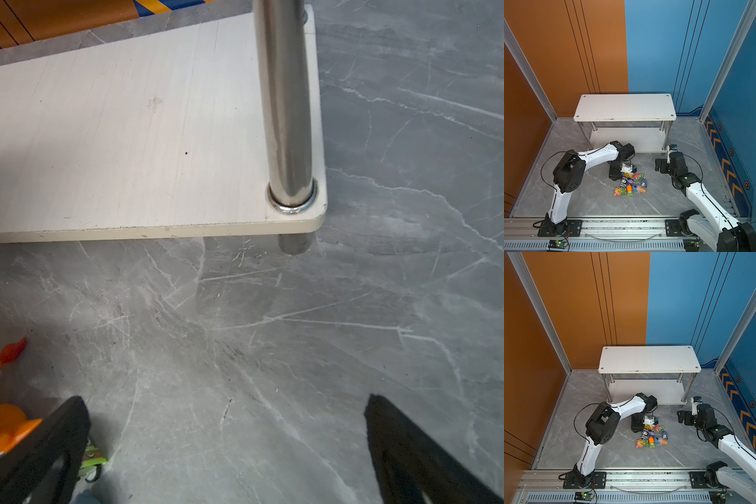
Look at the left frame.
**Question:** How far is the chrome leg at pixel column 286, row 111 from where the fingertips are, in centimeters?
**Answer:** About 10.6 cm from the chrome leg at pixel column 286, row 111.

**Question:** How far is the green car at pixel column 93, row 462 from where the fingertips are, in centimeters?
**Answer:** About 15.6 cm from the green car at pixel column 93, row 462.

